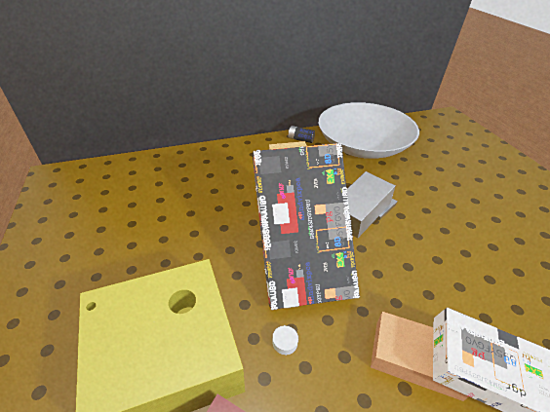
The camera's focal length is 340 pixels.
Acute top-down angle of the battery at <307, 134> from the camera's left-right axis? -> 21 degrees.
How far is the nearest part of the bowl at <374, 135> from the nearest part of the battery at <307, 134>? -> 15 millimetres.
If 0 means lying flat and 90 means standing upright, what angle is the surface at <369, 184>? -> 8 degrees.
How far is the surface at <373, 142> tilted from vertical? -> 90 degrees.
